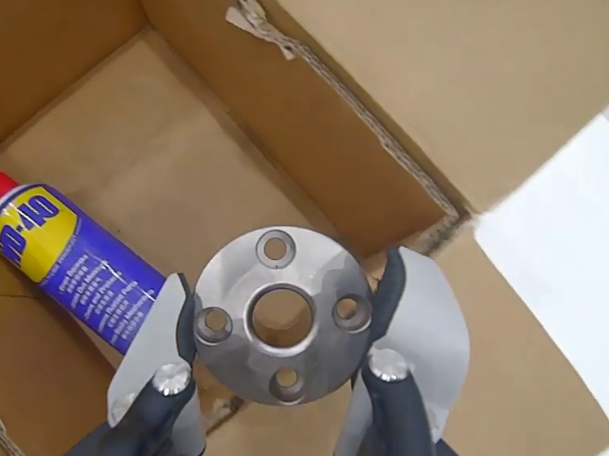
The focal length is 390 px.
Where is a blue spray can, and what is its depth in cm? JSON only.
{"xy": [59, 248], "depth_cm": 26.6}
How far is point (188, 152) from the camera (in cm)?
33.8
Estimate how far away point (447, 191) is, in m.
0.176
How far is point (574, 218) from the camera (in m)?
0.334
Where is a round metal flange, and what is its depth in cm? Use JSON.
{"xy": [305, 263], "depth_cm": 10.7}
